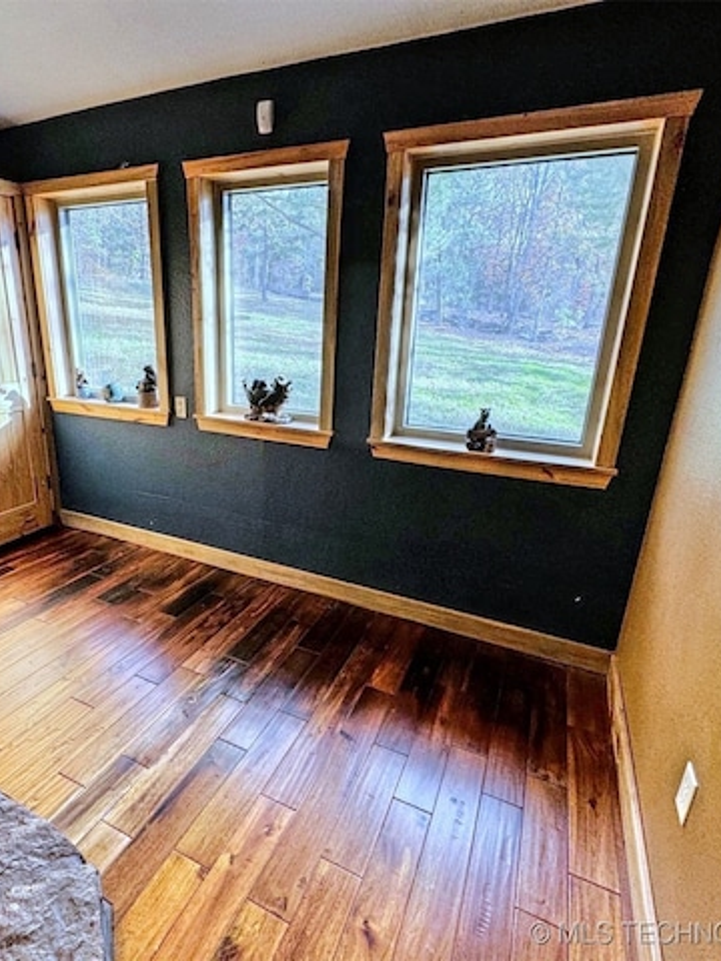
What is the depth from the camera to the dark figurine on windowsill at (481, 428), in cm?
221.9
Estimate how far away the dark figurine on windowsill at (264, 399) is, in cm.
268.0
